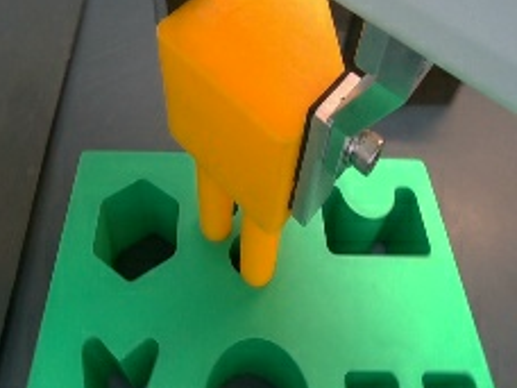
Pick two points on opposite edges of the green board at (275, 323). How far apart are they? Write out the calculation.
Actual size ~ 22.8 cm
Edge pixels: (44, 323), (472, 323)
Apparent size = 472 - 44 = 428 px
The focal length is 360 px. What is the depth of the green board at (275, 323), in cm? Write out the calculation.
Distance = focal length * actual size / apparent size = 360 * 22.8 / 428 = 19.2 cm
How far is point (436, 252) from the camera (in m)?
0.206
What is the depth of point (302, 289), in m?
0.196
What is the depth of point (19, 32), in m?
0.297
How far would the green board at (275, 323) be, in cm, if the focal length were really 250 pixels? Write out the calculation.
Distance = focal length * actual size / apparent size = 250 * 22.8 / 428 = 13.3 cm
